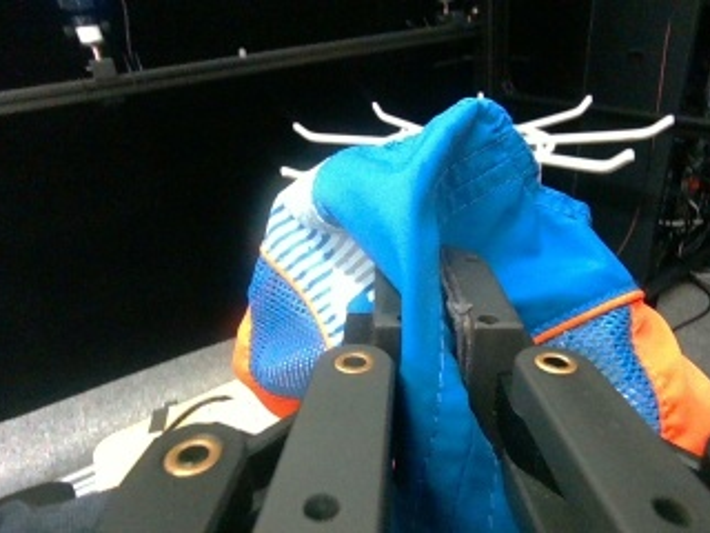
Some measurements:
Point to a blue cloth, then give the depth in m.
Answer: column 431, row 334, 0.08 m
